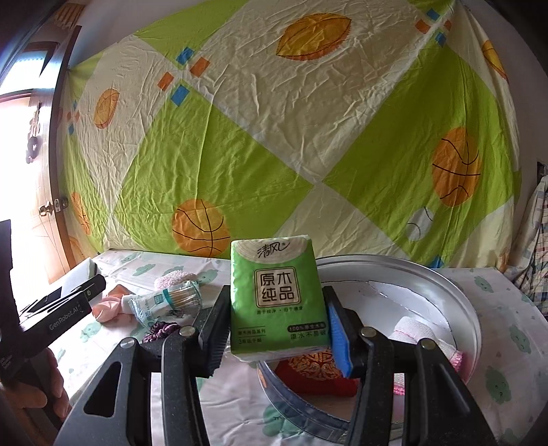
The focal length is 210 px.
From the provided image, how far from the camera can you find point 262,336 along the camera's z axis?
0.09 meters

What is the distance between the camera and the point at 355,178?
351mm

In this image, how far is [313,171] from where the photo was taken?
34.7cm

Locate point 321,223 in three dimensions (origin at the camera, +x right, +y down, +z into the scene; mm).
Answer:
(86, -25, 401)

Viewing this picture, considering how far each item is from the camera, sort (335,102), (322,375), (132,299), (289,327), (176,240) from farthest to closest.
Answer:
(176,240) > (335,102) > (132,299) > (322,375) > (289,327)

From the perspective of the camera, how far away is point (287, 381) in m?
0.15

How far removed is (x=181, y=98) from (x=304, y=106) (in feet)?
0.83

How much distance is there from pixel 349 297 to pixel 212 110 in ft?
1.34

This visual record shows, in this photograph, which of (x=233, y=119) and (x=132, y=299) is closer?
(x=132, y=299)

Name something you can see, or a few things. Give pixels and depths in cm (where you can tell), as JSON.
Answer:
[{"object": "round tin", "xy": [472, 319]}, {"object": "green tissue pack", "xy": [278, 298], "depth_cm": 9.8}, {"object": "red patterned pouch", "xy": [315, 371], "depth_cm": 15.8}, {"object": "pink fluffy puff", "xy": [171, 277], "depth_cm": 34.2}]

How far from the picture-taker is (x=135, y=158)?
1.304 ft

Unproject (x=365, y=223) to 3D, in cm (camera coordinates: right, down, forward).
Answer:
(17.4, -2.5, 38.3)

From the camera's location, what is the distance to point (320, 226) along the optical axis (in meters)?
0.40

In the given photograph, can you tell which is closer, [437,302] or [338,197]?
[437,302]

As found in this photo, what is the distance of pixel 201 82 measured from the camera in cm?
31.2

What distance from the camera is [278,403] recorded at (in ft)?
0.47

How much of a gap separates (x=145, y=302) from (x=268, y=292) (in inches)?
10.23

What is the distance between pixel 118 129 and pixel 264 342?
59.3 centimetres
